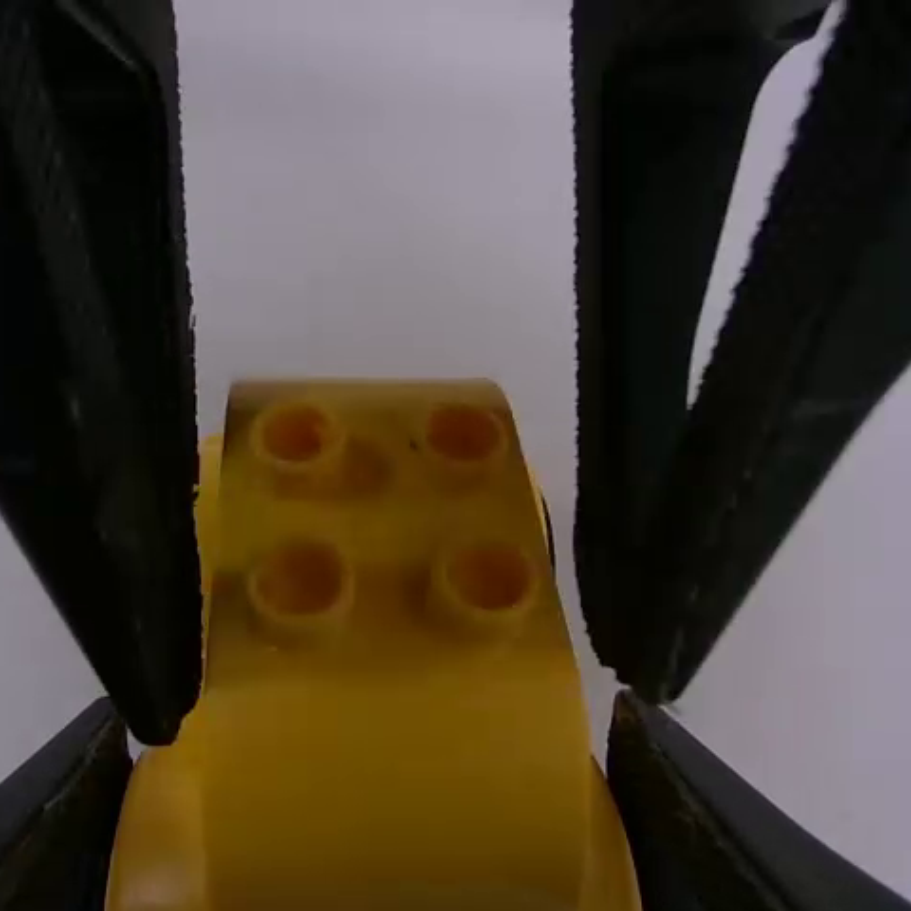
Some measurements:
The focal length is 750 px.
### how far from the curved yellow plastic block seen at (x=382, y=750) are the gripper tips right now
Approx. 3.6 cm

